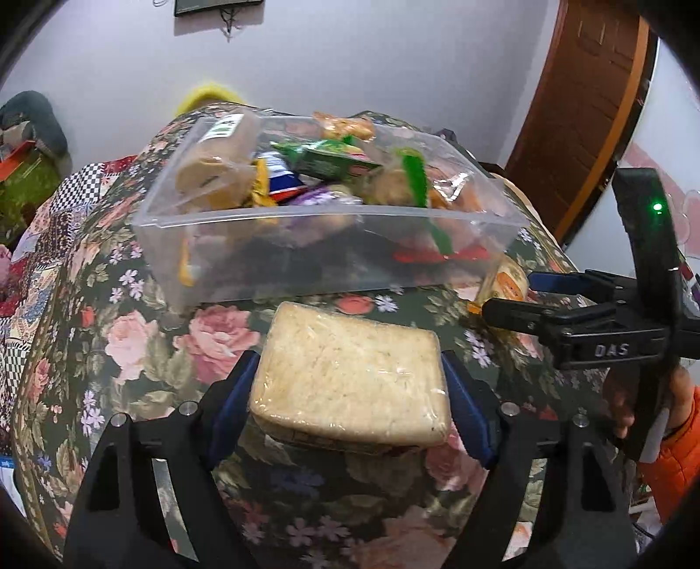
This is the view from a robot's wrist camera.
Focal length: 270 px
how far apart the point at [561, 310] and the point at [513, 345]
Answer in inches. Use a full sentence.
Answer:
The point at [561, 310] and the point at [513, 345] sit about 2.7 in from each other.
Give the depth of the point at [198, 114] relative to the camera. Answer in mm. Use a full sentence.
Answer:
The point at [198, 114] appears at a camera distance of 390 mm.
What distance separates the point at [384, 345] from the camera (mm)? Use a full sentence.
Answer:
From the lens, the point at [384, 345] is about 103 mm away.
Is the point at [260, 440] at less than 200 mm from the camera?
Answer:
Yes.
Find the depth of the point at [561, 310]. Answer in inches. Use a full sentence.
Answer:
The point at [561, 310] sits 4.4 in from the camera.
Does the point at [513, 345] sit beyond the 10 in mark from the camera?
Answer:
No.
